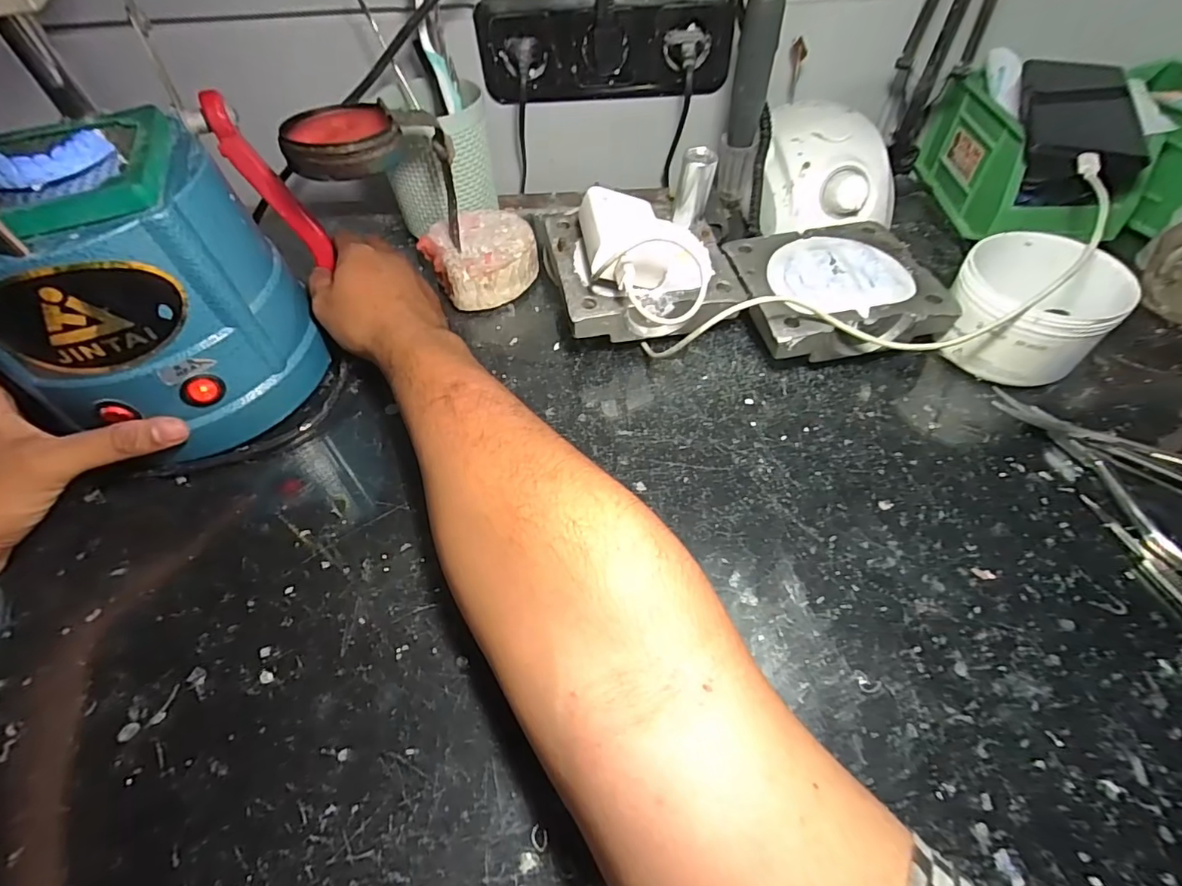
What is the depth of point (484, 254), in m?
0.42
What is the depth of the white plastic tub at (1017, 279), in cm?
35.6
